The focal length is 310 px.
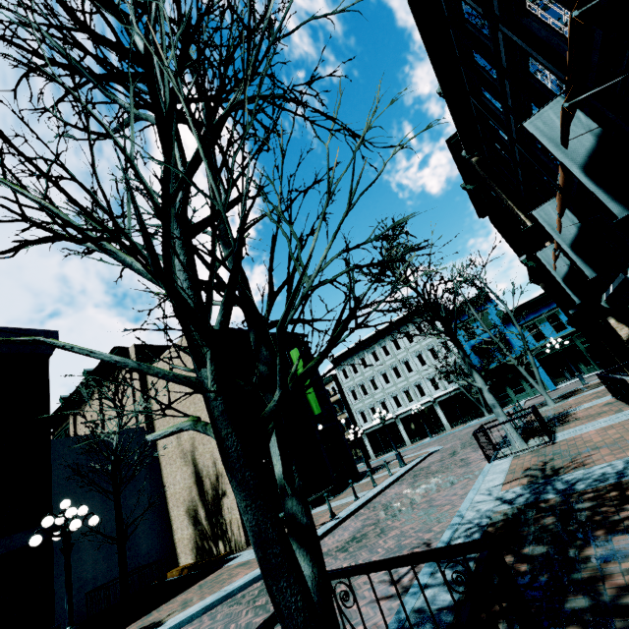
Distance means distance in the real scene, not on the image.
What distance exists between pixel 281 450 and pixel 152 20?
336cm

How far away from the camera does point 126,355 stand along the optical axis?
2222 cm

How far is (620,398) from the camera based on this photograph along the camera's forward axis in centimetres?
1132

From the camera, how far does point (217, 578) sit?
10773mm

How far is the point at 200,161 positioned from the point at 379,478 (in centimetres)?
2012

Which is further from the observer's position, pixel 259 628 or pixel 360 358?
pixel 360 358

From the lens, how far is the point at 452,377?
34406 mm

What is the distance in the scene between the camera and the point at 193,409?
18.0 metres

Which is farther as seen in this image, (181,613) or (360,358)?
(360,358)

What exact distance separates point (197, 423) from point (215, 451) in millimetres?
15804

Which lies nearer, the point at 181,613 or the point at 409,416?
the point at 181,613

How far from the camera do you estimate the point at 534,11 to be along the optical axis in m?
6.41

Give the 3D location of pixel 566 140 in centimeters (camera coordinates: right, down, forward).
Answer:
(470, -325, 586)

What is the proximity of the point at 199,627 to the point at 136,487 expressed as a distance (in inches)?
516

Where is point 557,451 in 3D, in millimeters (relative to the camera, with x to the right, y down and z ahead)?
(6719, 3787, 8688)

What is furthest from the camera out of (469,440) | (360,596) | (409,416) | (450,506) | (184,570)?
(409,416)

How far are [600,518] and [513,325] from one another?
1227 inches

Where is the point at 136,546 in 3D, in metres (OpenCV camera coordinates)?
(-9.30, 12.11, 16.39)

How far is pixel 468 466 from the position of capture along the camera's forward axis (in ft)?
40.4

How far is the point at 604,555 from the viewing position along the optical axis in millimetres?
3688

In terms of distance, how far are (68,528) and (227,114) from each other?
11.1 meters

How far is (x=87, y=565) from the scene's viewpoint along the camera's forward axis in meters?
14.7

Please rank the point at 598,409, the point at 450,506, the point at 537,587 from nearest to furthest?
1. the point at 537,587
2. the point at 450,506
3. the point at 598,409
